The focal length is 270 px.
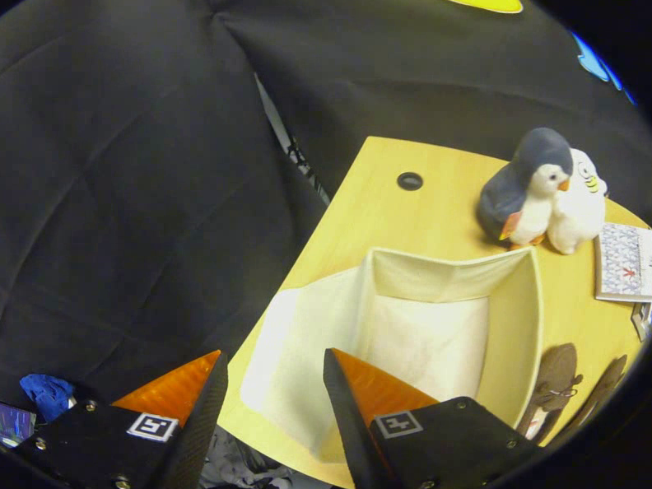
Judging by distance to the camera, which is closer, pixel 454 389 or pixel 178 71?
pixel 454 389

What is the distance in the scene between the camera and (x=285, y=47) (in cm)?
51.9

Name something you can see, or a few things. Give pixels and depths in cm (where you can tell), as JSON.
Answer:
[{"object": "patterned booklet", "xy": [627, 262]}, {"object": "blue cloth", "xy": [47, 394]}, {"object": "white plush", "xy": [578, 207]}, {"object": "grey penguin plush", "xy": [524, 191]}, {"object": "table", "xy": [393, 220], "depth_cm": 50.1}, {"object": "cream fabric storage box", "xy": [516, 326]}]

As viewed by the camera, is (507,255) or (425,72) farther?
(425,72)

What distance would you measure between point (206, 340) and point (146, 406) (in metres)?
0.93

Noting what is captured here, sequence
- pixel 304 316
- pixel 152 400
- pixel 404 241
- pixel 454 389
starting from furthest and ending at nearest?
pixel 404 241 > pixel 304 316 > pixel 454 389 > pixel 152 400

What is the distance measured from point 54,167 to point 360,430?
65.5cm

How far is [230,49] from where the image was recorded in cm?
50.9

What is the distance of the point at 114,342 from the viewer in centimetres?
55.5

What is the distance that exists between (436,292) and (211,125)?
654 millimetres

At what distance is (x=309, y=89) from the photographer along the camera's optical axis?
0.64m

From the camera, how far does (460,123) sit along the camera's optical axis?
1.755 feet

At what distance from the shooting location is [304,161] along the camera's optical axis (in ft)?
3.29

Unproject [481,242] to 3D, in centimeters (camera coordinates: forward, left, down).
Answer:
(42.9, -28.1, -0.5)

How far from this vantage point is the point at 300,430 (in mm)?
310

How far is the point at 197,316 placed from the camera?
2.582 ft

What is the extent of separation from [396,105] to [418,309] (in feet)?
1.79

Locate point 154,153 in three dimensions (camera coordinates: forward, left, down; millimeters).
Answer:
(499, 386, -248)
